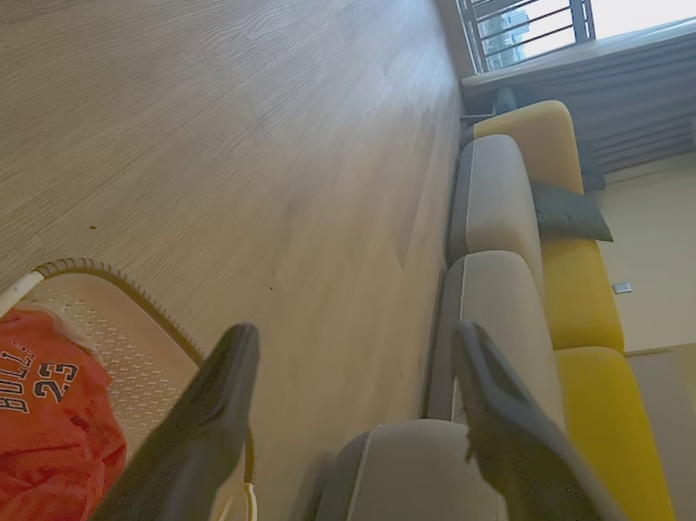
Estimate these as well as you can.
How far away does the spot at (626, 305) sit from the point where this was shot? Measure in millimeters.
2696 mm.
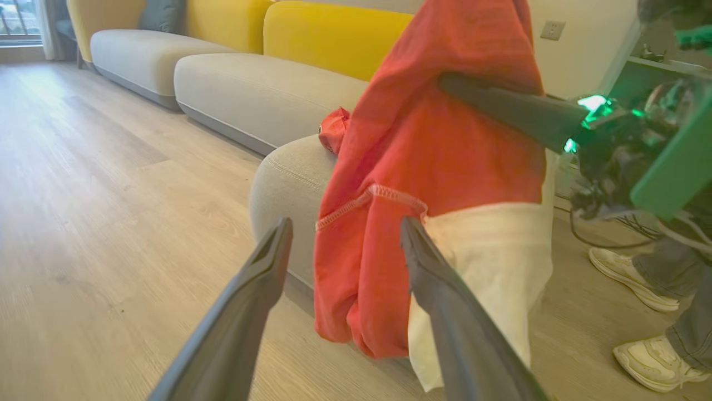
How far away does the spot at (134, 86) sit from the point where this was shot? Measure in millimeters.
1711 mm.
